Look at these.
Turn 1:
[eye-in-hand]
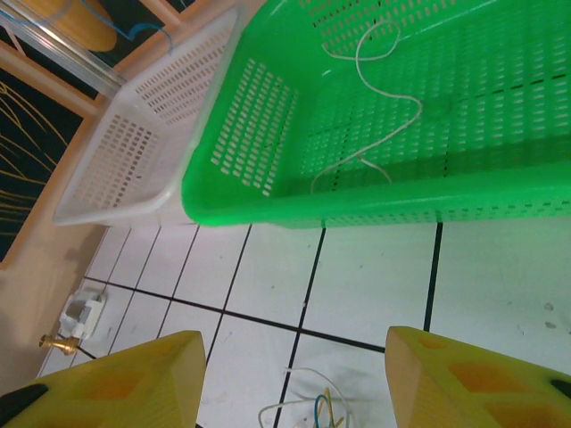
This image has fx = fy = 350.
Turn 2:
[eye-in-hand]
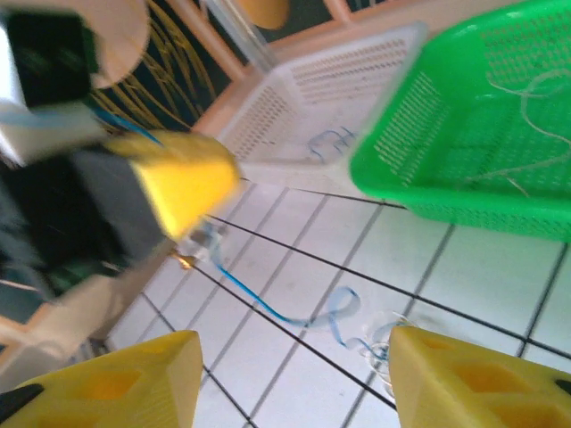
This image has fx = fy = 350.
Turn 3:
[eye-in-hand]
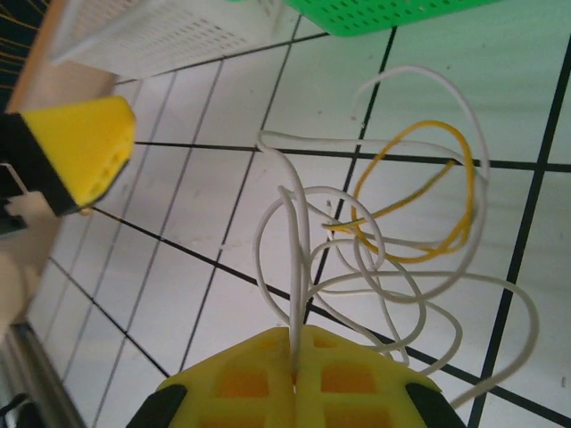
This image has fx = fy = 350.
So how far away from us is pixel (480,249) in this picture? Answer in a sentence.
The distance from the camera to pixel (480,249) is 0.165 m.
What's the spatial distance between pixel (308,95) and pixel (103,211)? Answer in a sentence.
Between pixel (308,95) and pixel (103,211), the distance is 0.338 m.
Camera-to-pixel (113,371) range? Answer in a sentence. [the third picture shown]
Seen from the camera, pixel (113,371) lies at a depth of 0.345 m.
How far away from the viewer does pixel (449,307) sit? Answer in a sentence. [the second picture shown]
Along the camera's viewing axis, pixel (449,307) is 0.326 m out.
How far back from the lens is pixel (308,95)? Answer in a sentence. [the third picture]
The range from the camera to pixel (308,95) is 0.270 m.
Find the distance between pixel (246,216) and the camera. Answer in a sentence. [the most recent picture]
The distance between the lens and pixel (246,216) is 0.279 m.
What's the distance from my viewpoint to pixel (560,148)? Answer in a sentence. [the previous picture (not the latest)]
Seen from the camera, pixel (560,148) lies at a depth of 0.349 m.
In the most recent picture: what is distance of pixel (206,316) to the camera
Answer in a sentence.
The distance between the lens and pixel (206,316) is 0.277 m.
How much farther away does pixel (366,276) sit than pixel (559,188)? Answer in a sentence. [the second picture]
The depth of pixel (366,276) exceeds that of pixel (559,188) by 0.077 m.
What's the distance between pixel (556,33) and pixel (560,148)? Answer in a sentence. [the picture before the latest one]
The real-world distance between pixel (556,33) and pixel (560,148) is approximately 0.121 m.
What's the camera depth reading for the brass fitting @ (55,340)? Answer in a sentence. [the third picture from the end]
The camera sees the brass fitting @ (55,340) at a depth of 0.510 m.
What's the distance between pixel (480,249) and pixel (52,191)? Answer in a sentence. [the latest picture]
distance from pixel (480,249) to pixel (52,191) is roughly 0.221 m
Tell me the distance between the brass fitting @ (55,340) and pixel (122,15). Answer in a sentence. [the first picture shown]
The 3D distance between the brass fitting @ (55,340) and pixel (122,15) comes to 0.519 m.
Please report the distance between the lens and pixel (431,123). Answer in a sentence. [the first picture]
The range from the camera to pixel (431,123) is 0.280 m.
